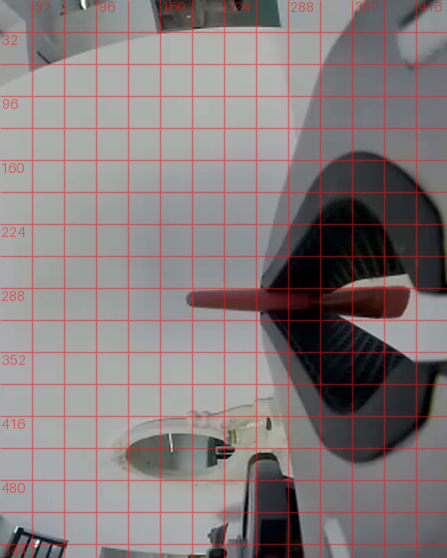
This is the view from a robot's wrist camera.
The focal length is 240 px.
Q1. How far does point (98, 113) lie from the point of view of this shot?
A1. About 58.4cm from the camera.

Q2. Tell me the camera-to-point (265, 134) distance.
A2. I'd estimate 69.4cm.

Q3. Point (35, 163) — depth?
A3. Close to 58.1cm.

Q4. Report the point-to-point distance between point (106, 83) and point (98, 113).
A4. 10.1cm or so.

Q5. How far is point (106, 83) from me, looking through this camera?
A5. Close to 56.2cm.

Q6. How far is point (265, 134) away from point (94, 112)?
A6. Best guess: 51.9cm.

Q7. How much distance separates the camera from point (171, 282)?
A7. It's roughly 78.2cm from the lens.

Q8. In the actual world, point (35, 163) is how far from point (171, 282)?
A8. 61.0cm

